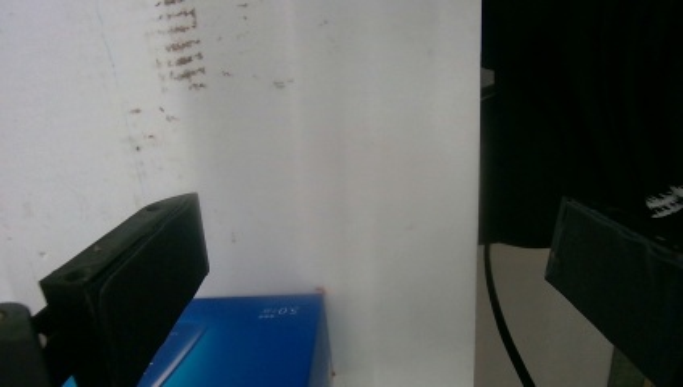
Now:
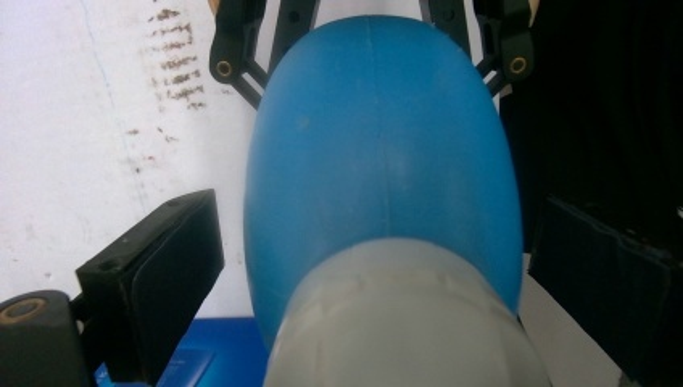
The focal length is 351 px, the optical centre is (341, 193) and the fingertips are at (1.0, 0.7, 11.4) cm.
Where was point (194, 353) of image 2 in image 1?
[187, 326]
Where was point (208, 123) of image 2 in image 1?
[208, 103]
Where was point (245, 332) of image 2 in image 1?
[238, 309]
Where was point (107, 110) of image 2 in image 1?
[111, 89]
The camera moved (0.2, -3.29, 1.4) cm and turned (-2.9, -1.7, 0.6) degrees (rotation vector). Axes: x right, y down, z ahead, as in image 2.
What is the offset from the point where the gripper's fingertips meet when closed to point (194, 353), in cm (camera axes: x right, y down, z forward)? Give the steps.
In image 1: (187, 326)
Lens distortion: small
Corrected for the turn = (187, 326) rotated by (2.9, 1.7, -0.6) degrees = (203, 306)
Parallax in y = 306 − 353 = -47 px
Pixels from centre = 306 − 193 = 113 px
Depth = (focal length × move down − pixels from centre × move ahead) / parallax = (351 × (-3.29) − 113 × 1.4) / (-47) = (-1154.79 − 158.2) / (-47) = -1312.99 / (-47) = 27.9 cm
Right of the camera ≈ -11.9 cm
Down from the camera ≈ 12.8 cm
Offset = (right, down, depth) − fingertips = (-11.9, 12.8, 27.9) − (1.0, 0.7, 11.4) = (-12.9, 12.1, 16.5) cm
Between the fingers? no
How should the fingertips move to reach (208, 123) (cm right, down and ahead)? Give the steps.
In image 1: (208, 103)
Lens distortion: small
Corrected for the turn = (208, 103) rotated by (2.9, 1.7, -0.6) degrees = (217, 86)
Parallax in y = 86 − 123 = -37 px
Pixels from centre = 86 − 193 = -107 px
Depth = (focal length × move down − pixels from centre × move ahead) / parallax = (351 × (-3.29) − (-107) × 1.4) / (-37) = (-1154.79 − (-149.8)) / (-37) = -1004.99 / (-37) = 27.2 cm
Right of the camera = (x − centre x) × depth / focal length = (208 − 341) × 27.2 / 351 = -10.3 cm
Down from the camera = (y − centre y) × depth / focal length = (123 − 193) × 27.2 / 351 = -5.4 cm
Offset = (right, down, depth) − fingertips = (-10.3, -5.4, 27.2) − (1.0, 0.7, 11.4) = (-11.3, -6.1, 15.8) cm
Between the fingers? no
